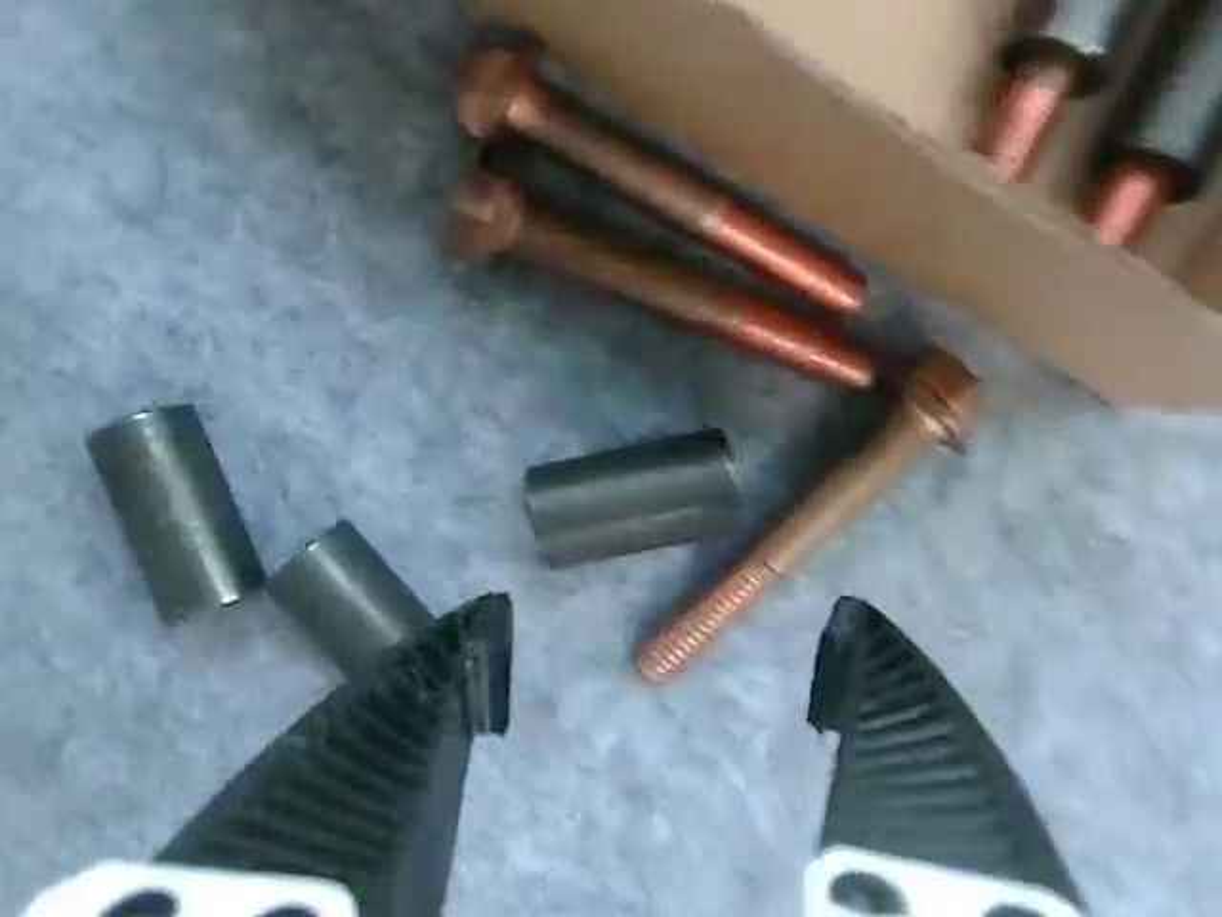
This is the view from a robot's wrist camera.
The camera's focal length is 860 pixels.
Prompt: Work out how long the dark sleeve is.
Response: 3.3 cm, roughly.

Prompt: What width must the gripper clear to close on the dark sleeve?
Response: It measures about 1.7 cm.

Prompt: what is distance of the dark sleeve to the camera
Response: Depth: 13.2 cm.

